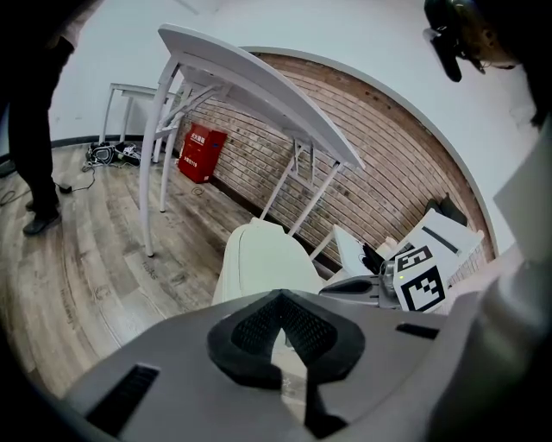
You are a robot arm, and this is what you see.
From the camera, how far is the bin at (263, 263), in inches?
10.3 inches.
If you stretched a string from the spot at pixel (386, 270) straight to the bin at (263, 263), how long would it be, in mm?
223 millimeters.
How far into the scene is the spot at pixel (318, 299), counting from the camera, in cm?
9.2 centimeters.
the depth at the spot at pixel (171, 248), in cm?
53.7 centimeters.
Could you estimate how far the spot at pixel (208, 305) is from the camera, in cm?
44.4 centimeters.
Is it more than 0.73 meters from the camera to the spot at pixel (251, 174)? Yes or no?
Yes.
